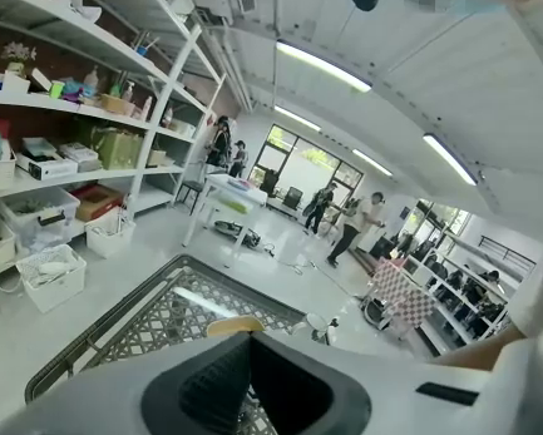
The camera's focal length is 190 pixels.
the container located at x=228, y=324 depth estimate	417 millimeters.
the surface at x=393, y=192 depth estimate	5100 millimeters.
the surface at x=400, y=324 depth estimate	2107 millimeters.
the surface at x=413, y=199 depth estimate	5020 millimeters.
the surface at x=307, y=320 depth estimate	492 millimeters.
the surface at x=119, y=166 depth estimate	1212 millimeters.
